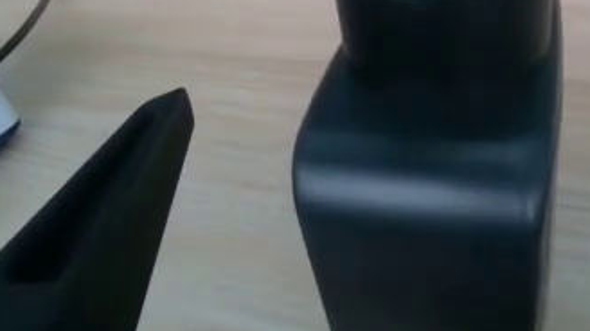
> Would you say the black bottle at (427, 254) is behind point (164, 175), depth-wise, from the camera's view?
Nope.
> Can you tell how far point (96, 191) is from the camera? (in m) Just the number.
0.096
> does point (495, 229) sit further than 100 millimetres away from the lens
Nope.
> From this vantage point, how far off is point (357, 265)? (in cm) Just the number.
8.9
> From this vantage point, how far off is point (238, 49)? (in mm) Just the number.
316
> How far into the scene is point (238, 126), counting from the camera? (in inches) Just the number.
10.4
